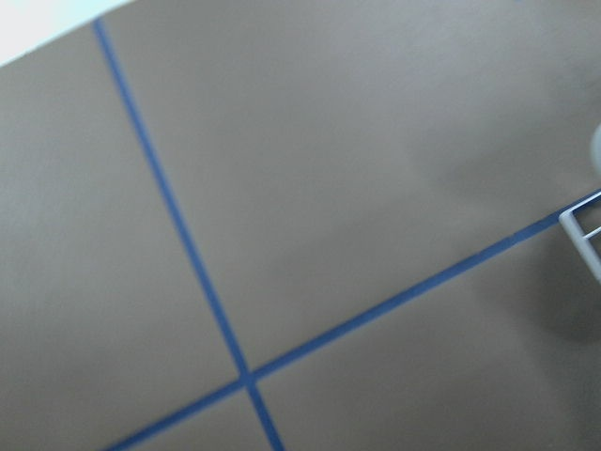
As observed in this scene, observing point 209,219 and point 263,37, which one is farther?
point 263,37

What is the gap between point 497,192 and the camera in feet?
1.33

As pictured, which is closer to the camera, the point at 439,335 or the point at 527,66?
the point at 439,335

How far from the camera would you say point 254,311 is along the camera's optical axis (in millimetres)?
397

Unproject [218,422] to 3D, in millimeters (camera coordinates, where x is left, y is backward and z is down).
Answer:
(72, -380, 169)

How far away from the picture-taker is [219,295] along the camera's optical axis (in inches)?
15.83

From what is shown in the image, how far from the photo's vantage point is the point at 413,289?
1.290ft

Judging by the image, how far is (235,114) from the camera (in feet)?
1.43

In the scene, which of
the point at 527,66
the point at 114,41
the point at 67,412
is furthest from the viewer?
the point at 114,41

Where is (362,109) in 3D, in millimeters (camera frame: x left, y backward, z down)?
(-60, -429, -116)

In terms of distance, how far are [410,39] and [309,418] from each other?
1.227 feet

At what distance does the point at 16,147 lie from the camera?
440mm

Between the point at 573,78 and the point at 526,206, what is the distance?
0.460 ft

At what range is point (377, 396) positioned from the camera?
1.239ft

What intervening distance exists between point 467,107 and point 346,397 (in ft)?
0.96

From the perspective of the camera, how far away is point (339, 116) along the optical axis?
1.407 feet

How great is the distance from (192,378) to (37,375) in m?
0.14

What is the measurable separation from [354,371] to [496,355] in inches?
4.88

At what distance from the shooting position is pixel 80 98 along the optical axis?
1.461 feet

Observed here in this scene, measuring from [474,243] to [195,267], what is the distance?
258 millimetres

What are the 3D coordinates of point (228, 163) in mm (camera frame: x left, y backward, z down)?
(70, -426, -62)

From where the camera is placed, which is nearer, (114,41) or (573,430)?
(573,430)

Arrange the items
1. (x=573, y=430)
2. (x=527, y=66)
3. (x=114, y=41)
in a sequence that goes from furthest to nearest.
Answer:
1. (x=114, y=41)
2. (x=527, y=66)
3. (x=573, y=430)
